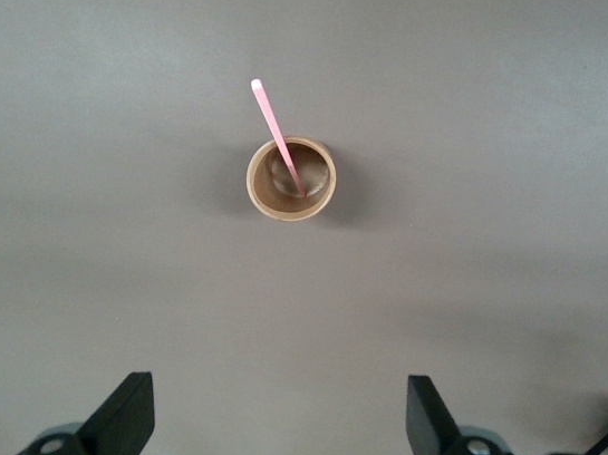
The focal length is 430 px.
How far do I need to slide sideways to line up with the pale-pink chopstick at x=257, y=86?
0.028 m left
What is the projected distance from the fingertips to the pale-pink chopstick at x=257, y=86 along the approach direction?
0.163 m
To get the pale-pink chopstick at x=257, y=86 straight ahead of the gripper, up or down in its camera view?
up
